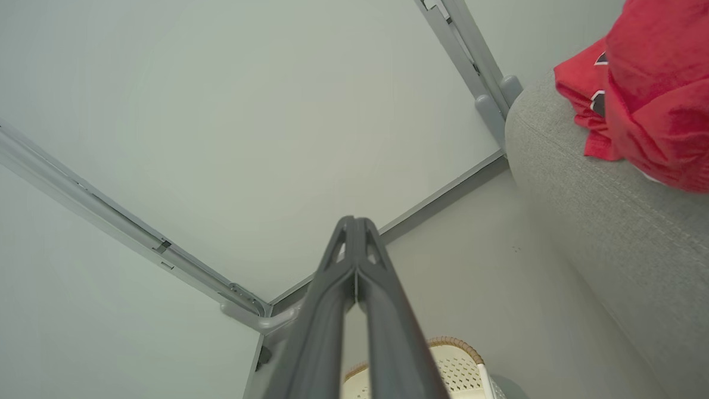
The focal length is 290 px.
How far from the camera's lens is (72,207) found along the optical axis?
0.703 m

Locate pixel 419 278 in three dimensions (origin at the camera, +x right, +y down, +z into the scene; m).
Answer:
(0.169, 0.208, 0.771)

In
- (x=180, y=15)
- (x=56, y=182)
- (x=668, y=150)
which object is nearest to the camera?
(x=668, y=150)

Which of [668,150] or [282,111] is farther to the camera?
[282,111]

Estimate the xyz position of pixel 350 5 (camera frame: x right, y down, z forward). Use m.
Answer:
(-0.010, -0.409, 0.609)

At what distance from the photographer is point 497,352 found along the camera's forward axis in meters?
0.525

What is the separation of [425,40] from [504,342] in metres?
0.631

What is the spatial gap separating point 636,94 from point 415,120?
579 mm

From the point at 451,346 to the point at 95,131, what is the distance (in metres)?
0.954

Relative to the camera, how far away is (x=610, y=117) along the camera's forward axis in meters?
0.197

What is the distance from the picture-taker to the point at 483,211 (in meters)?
0.773

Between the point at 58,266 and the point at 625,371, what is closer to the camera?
the point at 625,371

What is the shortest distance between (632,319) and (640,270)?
8.6 cm

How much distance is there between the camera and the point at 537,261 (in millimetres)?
589

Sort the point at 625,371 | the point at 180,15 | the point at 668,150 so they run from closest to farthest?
1. the point at 668,150
2. the point at 625,371
3. the point at 180,15

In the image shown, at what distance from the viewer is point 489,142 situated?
30.16 inches

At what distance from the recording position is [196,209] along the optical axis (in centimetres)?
85.2

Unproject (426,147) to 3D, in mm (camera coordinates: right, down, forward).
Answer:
(187, -135, 771)

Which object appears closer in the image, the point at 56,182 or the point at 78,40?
the point at 78,40

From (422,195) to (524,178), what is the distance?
17.39 inches

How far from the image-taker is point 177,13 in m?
0.603

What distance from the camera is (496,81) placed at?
0.688 m

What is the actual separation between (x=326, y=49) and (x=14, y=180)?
31.12 inches
